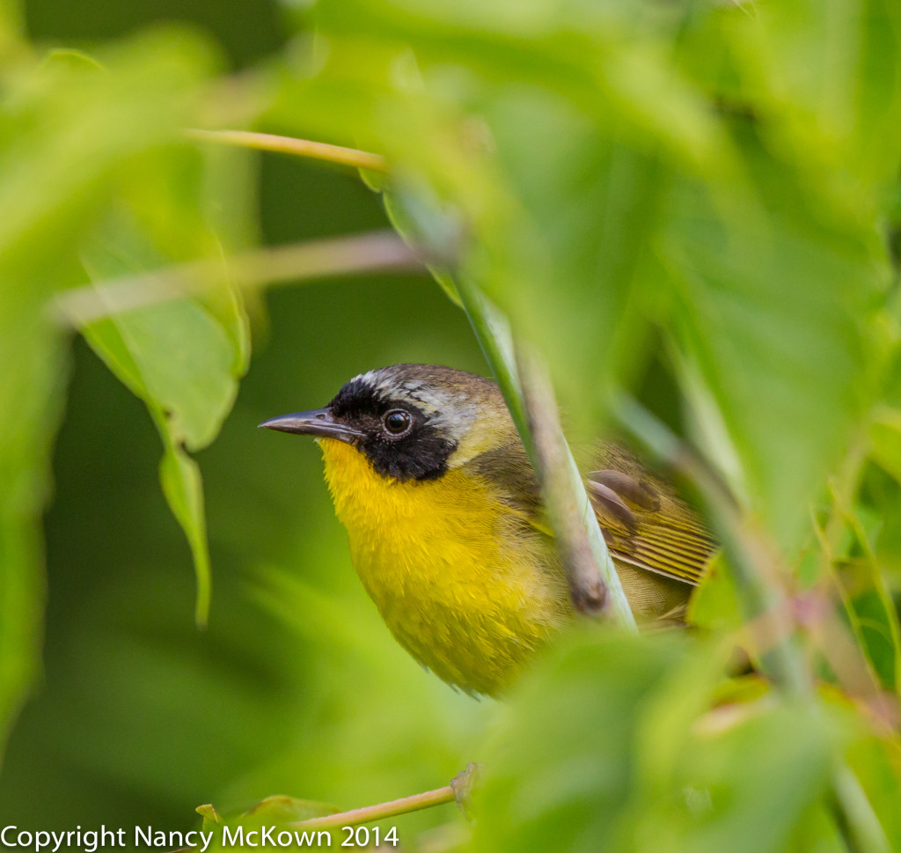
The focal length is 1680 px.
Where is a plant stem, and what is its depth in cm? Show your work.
Pixel: (549, 461)
Edge pixels: (467, 283), (625, 627)
Apparent size = √((625 − 467)² + (627 − 283)²) = 379 px
Physical size ≈ 6.0 cm
Depth = focal length × physical size ÷ apparent size = 1680 × 6.0 ÷ 379 = 26.6 cm
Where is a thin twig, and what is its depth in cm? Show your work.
Pixel: (237, 274)
Edge pixels: (50, 306), (407, 247)
Apparent size = √((407 − 50)² + (306 − 247)²) = 362 px
Physical size ≈ 5.8 cm
Depth = focal length × physical size ÷ apparent size = 1680 × 5.8 ÷ 362 = 26.9 cm
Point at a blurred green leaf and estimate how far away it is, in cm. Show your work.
Pixel: (172, 380)
Edge pixels: (133, 225), (204, 622)
Apparent size = √((204 − 133)² + (622 − 225)²) = 403 px
Physical size ≈ 7.1 cm
Depth = focal length × physical size ÷ apparent size = 1680 × 7.1 ÷ 403 = 29.6 cm
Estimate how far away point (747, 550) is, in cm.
26.5
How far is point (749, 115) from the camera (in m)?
0.235
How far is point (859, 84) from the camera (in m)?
0.231
